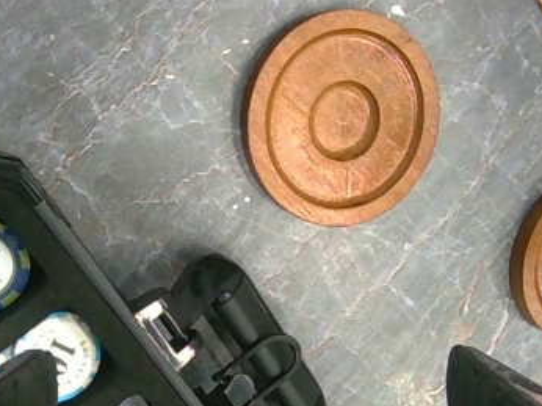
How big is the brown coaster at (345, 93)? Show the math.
True size ≈ 10.7 cm
Opposite edges: (341, 11), (341, 224)
Apparent size = 224 − 11 = 213 px
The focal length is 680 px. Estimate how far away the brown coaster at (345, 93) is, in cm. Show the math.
Distance from the camera = focal length × true size / apparent size = 680 × 10.7 / 213 = 34.2 cm
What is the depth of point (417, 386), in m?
0.429
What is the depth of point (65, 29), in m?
0.299
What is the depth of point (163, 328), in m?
0.306
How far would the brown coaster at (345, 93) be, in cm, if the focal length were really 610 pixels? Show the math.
Distance from the camera = focal length × true size / apparent size = 610 × 10.7 / 213 = 30.6 cm
